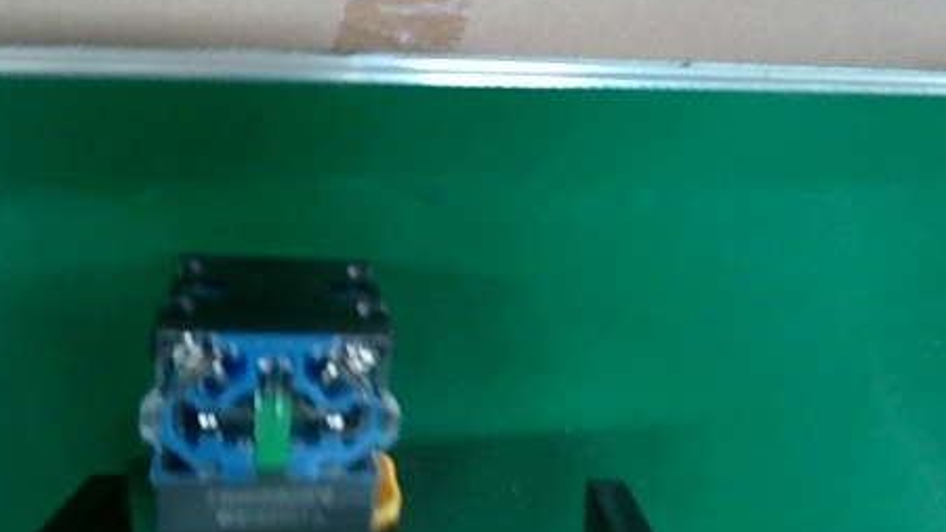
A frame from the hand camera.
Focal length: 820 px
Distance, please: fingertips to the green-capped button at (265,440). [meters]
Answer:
Around 0.056 m.
